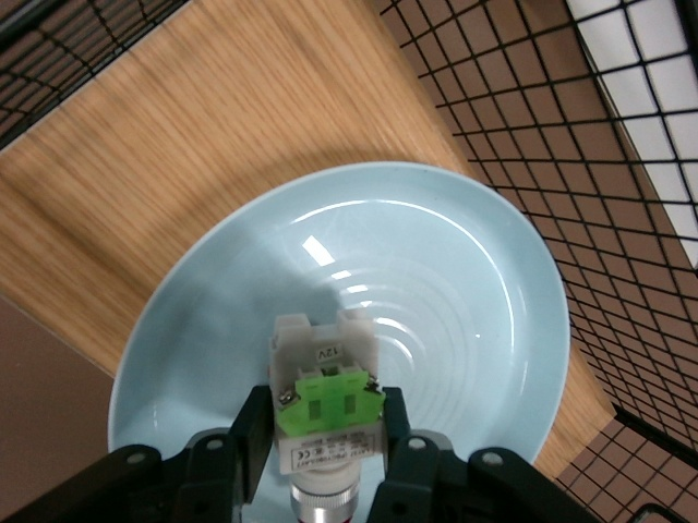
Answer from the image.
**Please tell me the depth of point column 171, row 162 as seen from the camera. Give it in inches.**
5.4 inches

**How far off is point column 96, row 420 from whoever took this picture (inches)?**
11.8 inches

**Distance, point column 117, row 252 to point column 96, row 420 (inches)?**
9.0 inches

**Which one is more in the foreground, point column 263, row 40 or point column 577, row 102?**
Point column 577, row 102

